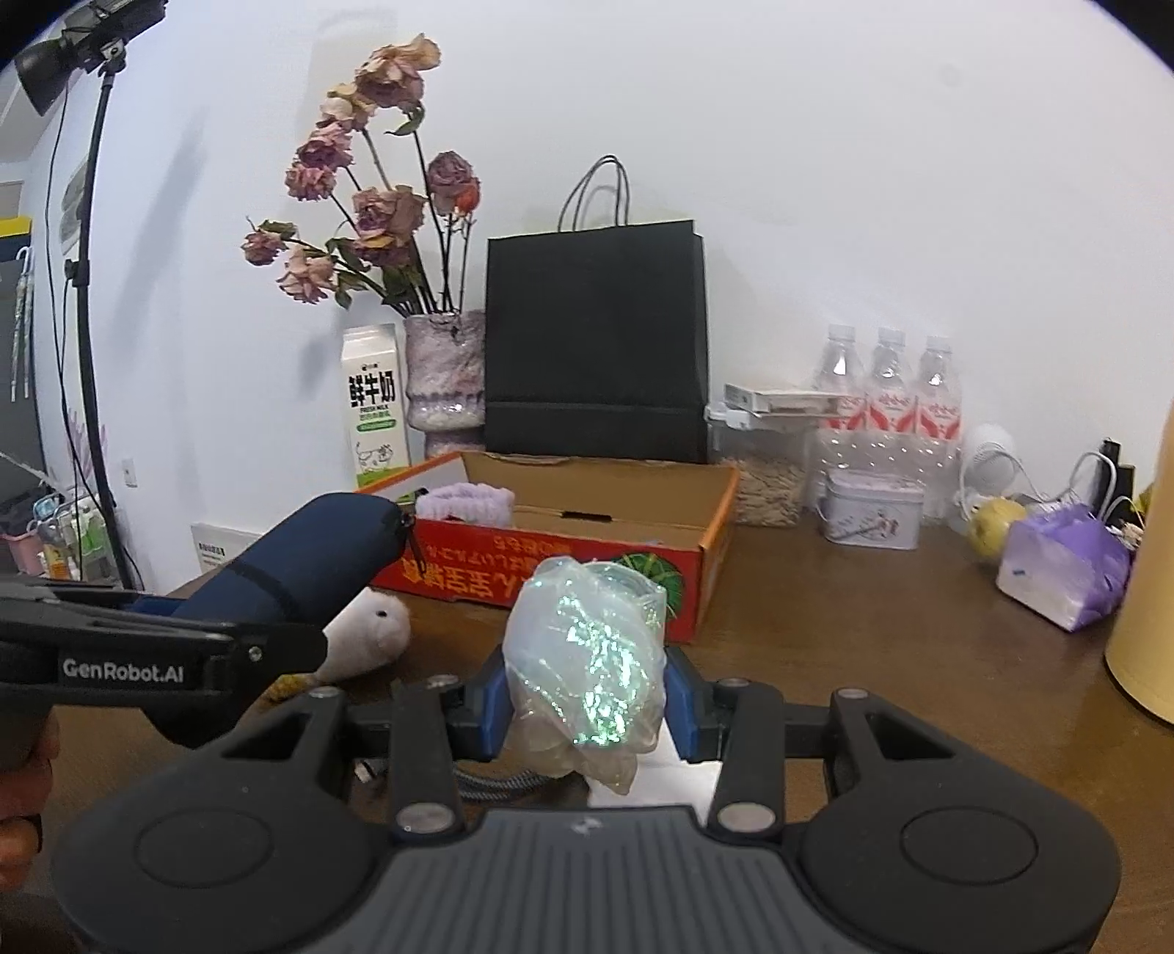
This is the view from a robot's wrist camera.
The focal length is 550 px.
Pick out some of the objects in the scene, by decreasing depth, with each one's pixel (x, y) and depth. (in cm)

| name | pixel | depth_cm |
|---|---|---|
| white milk carton | [376, 434] | 64.3 |
| marbled flower vase | [445, 352] | 61.5 |
| red cardboard box | [670, 523] | 57.4 |
| clear plastic bottle | [839, 370] | 57.1 |
| black paper bag | [596, 339] | 56.4 |
| clear plastic food container | [769, 452] | 54.9 |
| clear plastic bottle | [890, 396] | 53.5 |
| clear plastic bottle | [938, 390] | 52.1 |
| small white tin box | [858, 508] | 50.3 |
| yellow fruit | [988, 528] | 42.7 |
| white plush toy | [369, 634] | 30.9 |

